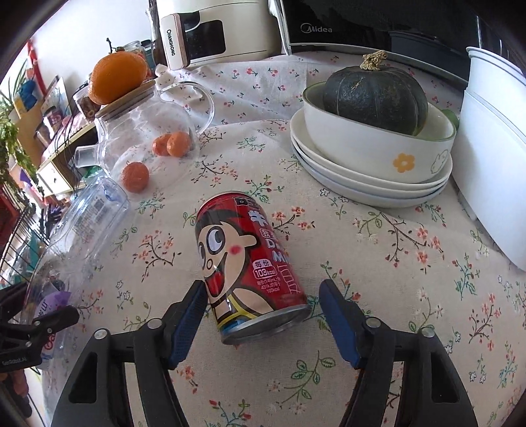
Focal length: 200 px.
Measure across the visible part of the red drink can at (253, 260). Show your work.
Actual size ≈ 4.5 cm
Endpoints: (204, 278), (283, 251)
Size in the image = √((283 - 204)² + (278 - 251)²) = 83 px
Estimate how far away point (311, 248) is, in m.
0.149
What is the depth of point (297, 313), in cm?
9.2
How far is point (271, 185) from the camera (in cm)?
19.5
